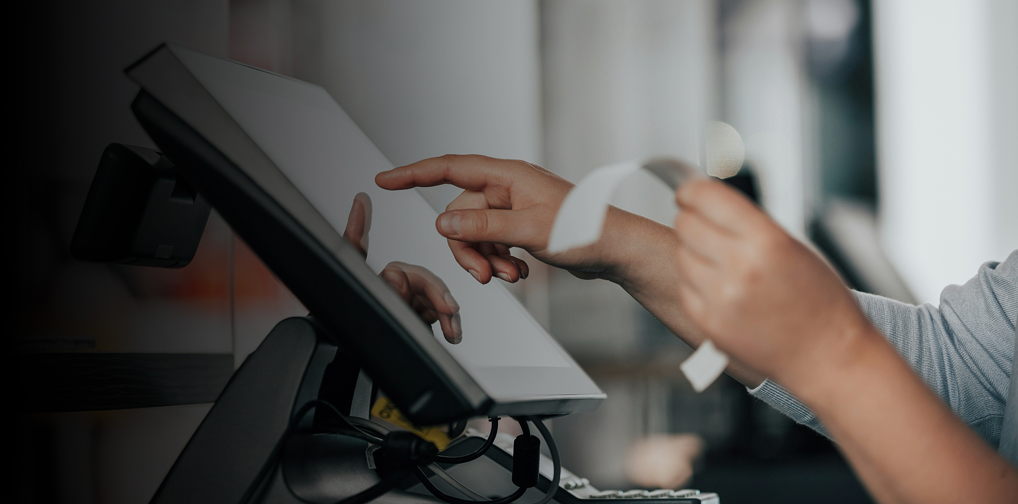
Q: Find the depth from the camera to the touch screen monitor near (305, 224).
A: I'd estimate 37.1 centimetres.
